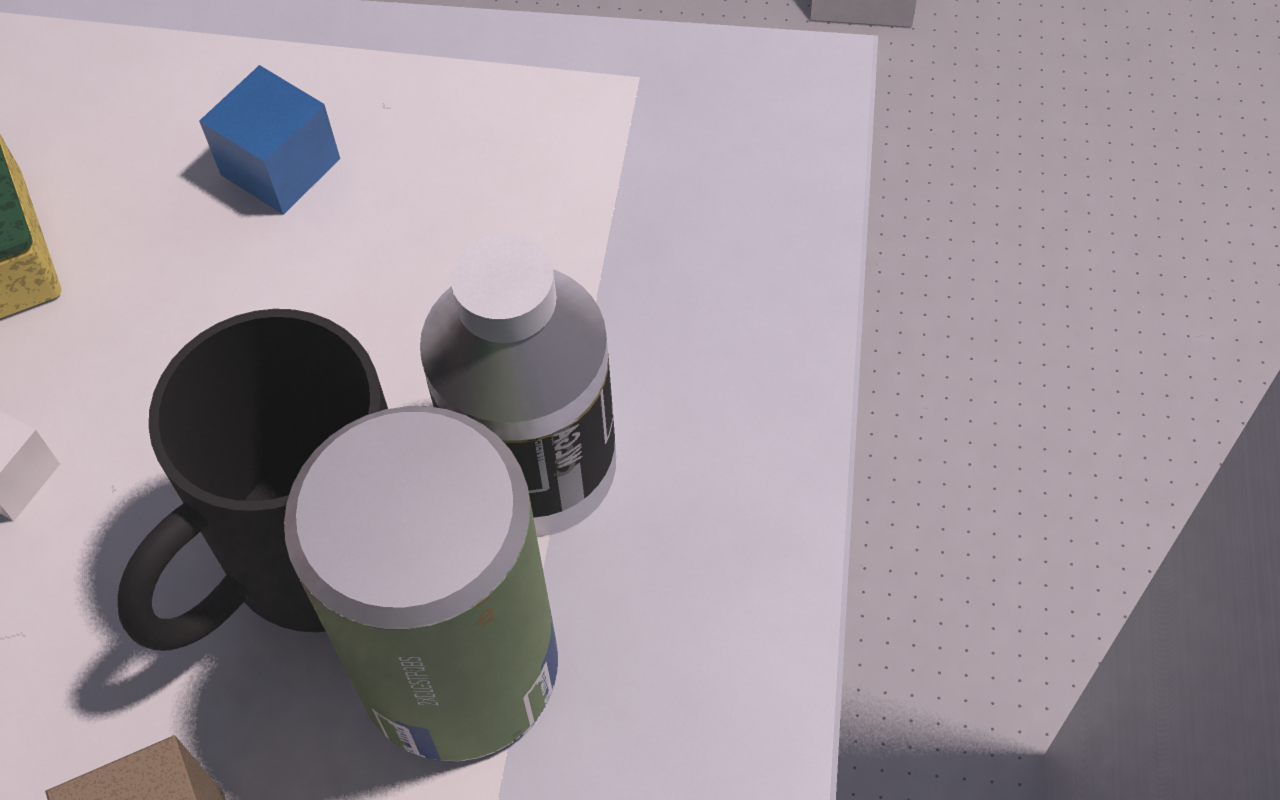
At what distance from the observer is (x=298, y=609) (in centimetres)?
53.8

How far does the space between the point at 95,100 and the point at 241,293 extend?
4.65 inches

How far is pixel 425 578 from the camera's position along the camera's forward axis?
0.431 m

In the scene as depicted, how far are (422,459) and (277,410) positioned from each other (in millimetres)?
122

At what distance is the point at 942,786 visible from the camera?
1.452 m

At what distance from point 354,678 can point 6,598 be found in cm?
15.2

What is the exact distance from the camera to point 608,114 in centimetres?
66.1

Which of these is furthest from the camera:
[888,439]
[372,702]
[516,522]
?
[888,439]

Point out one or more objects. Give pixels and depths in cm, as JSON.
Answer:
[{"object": "block", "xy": [271, 139], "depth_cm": 61.7}, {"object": "can", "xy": [427, 578], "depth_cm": 43.1}]

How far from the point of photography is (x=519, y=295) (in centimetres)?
47.9

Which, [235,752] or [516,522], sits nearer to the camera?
[516,522]

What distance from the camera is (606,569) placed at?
564 mm

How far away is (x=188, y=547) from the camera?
1.876 feet

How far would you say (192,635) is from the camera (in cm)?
52.4

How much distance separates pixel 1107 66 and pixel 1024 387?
0.434 m

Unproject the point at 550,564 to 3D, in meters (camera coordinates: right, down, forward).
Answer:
(-0.031, 0.056, 0.566)

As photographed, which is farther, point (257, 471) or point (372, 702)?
point (257, 471)

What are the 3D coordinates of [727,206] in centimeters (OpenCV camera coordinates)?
(3.4, -7.5, 63.8)
